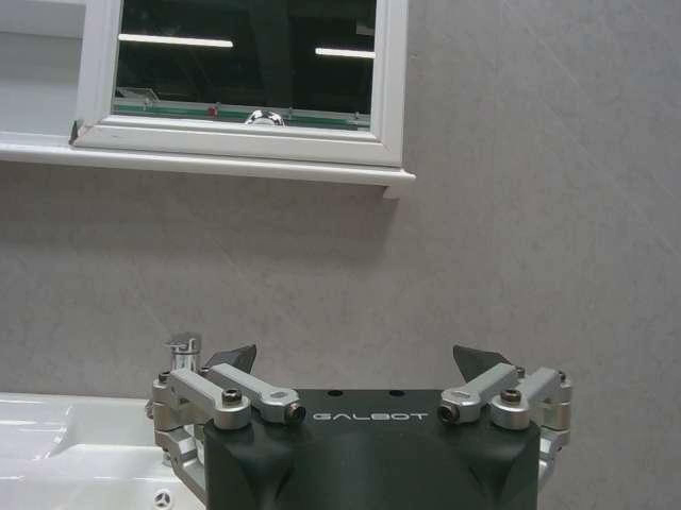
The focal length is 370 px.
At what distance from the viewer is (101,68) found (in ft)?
1.787

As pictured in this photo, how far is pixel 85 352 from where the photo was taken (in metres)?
0.601

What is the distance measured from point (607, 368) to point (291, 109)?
70.6cm

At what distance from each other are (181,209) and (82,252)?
0.181 m

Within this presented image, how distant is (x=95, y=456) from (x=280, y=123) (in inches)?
23.29

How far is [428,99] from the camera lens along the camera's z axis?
25.83 inches

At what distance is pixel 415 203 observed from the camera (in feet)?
2.119

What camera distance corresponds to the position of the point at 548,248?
0.647 metres

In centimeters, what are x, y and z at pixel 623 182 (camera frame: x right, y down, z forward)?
(52.2, -13.2, 65.7)

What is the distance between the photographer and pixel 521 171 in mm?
655

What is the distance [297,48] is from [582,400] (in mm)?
774

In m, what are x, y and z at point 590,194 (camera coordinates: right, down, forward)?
(0.460, -0.108, 0.655)

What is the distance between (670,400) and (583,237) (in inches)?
12.55

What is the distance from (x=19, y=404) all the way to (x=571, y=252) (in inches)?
37.71

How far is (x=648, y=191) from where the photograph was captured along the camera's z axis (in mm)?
657

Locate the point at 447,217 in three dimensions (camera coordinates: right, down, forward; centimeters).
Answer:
(19.6, -6.6, 64.6)

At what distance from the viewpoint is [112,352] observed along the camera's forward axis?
0.603m

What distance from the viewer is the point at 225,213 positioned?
63.1cm
